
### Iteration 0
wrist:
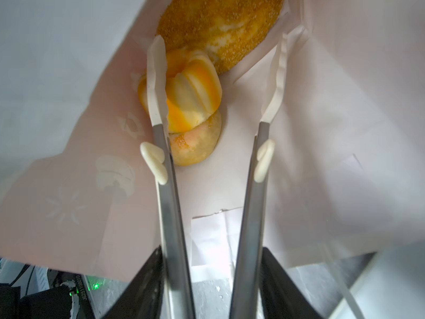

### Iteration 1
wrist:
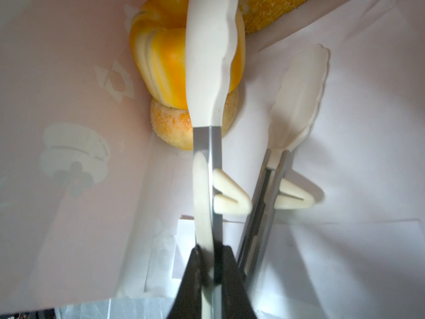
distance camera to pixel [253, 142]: 0.16 metres
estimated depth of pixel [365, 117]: 0.13 metres
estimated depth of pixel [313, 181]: 0.13 metres
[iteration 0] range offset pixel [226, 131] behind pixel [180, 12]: 0.05 metres
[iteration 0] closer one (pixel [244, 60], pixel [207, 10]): pixel [207, 10]
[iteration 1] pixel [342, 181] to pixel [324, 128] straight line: 0.04 metres
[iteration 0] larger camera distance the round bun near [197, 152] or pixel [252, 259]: the round bun near [197, 152]
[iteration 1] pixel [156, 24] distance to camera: 0.14 metres
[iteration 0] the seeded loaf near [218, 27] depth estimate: 0.17 metres
